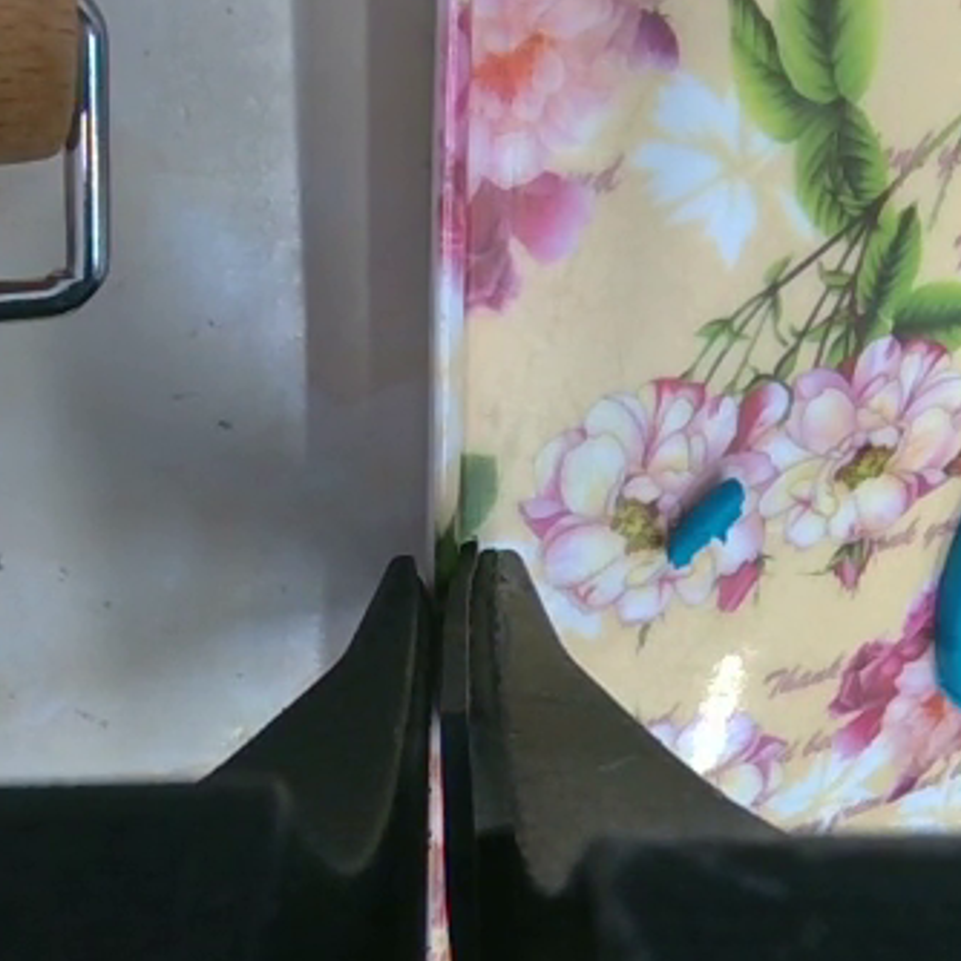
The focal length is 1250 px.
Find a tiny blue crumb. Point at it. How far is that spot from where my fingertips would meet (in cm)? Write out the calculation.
Where the fingertips would meet: at (459, 583), depth ~ 14.9 cm
Tiny blue crumb: at (714, 507), depth ~ 16.4 cm
Ahead = object depth - fingertip depth = 16.4 - 14.9 = 1.5 cm
Right of the fingertips ~ 3.4 cm
Down from the fingertips ~ -0.8 cm
Total distance = sqrt(ahead**2 + right**2 + down**2) = sqrt(1.5**2 + 3.4**2 + (-0.8)**2) = 3.8 cm
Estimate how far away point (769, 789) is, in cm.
20.2
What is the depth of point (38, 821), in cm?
3.4
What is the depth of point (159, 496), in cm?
13.4
